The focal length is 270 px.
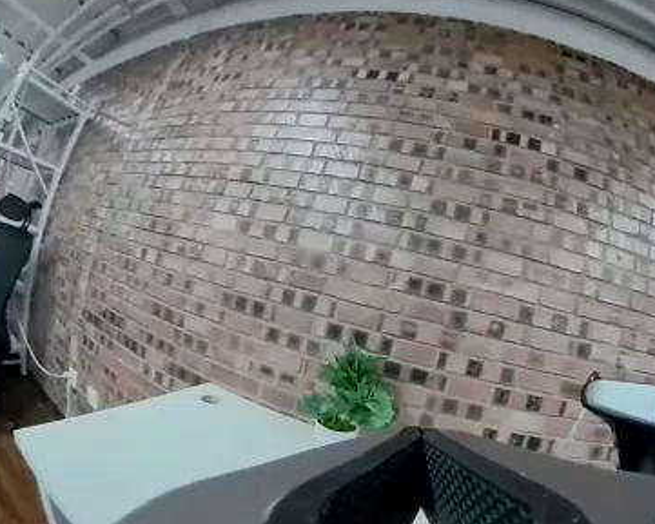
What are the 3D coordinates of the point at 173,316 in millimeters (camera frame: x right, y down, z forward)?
(-572, 182, 996)

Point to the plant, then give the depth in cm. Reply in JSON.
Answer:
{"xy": [351, 387], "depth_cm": 58.3}

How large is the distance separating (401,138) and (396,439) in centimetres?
89.8

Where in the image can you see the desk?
(131,454)

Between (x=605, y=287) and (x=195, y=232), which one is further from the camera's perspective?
(x=195, y=232)

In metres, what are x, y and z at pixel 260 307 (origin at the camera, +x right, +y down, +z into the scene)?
(-0.211, 0.136, 0.869)

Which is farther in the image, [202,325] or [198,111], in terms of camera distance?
[198,111]

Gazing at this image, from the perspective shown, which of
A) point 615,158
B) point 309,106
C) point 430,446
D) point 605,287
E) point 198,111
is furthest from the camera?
point 198,111

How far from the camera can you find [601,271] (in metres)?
0.528

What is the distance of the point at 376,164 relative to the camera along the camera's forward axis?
2.748 ft

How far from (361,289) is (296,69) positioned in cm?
94.2

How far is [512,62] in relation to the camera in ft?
2.510

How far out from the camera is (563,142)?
0.644m

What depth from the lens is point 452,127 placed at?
78.1 centimetres

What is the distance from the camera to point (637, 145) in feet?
1.765

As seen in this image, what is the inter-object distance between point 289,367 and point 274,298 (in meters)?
0.211

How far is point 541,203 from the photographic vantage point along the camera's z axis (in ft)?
2.081

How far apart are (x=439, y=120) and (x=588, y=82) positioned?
64.9 cm

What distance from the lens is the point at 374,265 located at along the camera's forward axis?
2.523 feet
